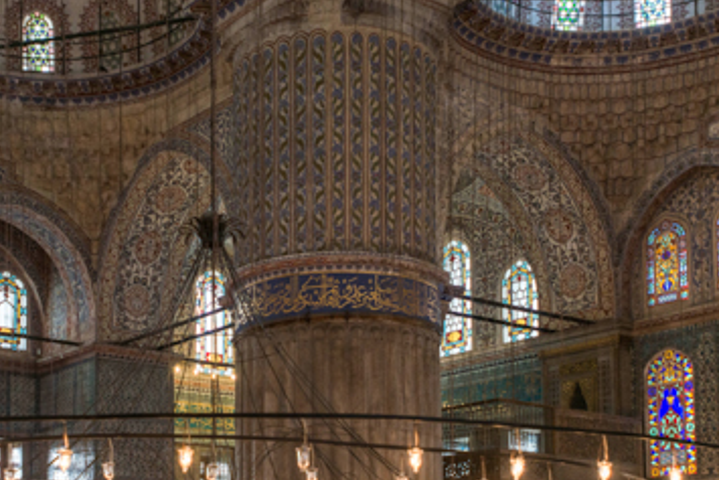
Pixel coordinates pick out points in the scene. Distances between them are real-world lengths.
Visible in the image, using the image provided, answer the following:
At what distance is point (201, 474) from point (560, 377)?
639 cm

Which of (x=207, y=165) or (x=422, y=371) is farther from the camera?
(x=207, y=165)

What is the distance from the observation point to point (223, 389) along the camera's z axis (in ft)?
78.8

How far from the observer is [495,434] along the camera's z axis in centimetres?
1871

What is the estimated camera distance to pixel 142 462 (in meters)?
22.4

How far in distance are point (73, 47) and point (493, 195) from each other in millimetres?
6967

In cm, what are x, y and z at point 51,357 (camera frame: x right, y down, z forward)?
(-511, 195, 2343)

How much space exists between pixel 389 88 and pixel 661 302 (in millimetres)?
5965

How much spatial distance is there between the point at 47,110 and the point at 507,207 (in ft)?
23.9

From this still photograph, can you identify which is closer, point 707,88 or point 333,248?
point 333,248

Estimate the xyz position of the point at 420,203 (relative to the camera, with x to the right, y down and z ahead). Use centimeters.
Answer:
(72, -43, 1702)

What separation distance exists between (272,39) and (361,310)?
3.54m

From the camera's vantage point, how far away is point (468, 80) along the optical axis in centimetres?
1998

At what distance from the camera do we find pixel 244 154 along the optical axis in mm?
17490

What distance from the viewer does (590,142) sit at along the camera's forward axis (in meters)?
20.9

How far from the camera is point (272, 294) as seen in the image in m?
16.7

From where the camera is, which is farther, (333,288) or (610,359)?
(610,359)

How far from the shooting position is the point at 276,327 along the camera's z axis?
1665cm

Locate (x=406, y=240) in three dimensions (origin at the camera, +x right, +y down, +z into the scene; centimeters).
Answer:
(54, 0, 1682)

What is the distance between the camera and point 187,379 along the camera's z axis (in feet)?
77.0

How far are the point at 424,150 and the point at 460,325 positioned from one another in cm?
696
